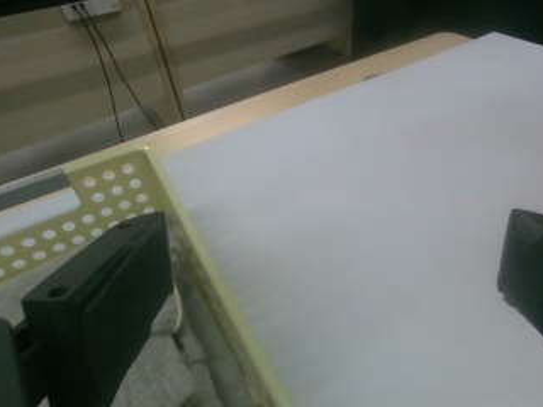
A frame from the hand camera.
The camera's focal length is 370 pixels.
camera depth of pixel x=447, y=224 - 308 millimetres
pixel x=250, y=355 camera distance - 163 millimetres
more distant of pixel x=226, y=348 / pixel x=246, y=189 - Pixel x=246, y=189
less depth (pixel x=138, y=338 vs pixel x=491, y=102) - Pixel x=138, y=338
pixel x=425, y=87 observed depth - 491 millimetres
